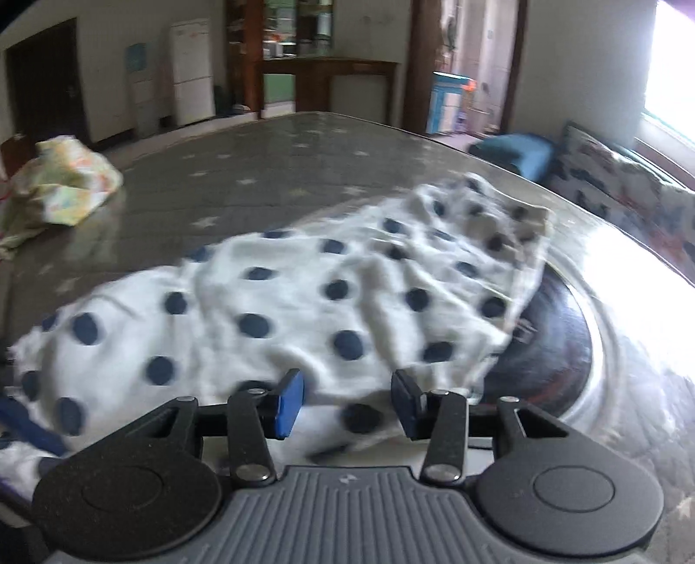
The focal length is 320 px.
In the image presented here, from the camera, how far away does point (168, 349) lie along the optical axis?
16.2 centimetres

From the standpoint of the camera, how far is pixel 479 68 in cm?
298.5

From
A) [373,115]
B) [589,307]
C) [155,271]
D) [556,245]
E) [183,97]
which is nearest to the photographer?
[155,271]

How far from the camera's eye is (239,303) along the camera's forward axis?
198mm

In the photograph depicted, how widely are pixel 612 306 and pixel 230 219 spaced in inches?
15.10

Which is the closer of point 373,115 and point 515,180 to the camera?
point 515,180

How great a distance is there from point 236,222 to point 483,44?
14.167 ft

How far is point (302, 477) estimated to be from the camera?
53 millimetres

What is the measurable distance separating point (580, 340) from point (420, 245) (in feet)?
0.511

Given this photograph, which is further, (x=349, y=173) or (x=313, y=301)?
(x=349, y=173)

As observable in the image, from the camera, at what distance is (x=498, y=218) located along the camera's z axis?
294mm

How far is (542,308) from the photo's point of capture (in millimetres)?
229

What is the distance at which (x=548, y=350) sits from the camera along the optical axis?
0.651 ft

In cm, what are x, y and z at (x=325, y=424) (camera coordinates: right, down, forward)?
(-1.1, 5.7, 14.2)

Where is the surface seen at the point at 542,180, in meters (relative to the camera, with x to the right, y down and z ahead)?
(0.929, -0.581, 1.272)

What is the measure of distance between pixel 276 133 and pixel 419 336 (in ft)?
1.623

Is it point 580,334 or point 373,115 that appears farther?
point 373,115

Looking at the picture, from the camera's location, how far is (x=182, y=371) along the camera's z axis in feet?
0.502

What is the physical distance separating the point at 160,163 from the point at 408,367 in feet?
1.652

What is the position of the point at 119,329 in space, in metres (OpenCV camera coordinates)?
(-0.135, 0.016, 0.155)

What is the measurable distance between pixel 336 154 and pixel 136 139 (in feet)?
13.500

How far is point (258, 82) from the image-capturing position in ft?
6.825

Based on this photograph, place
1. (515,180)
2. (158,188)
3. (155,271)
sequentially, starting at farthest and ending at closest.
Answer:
(515,180), (158,188), (155,271)
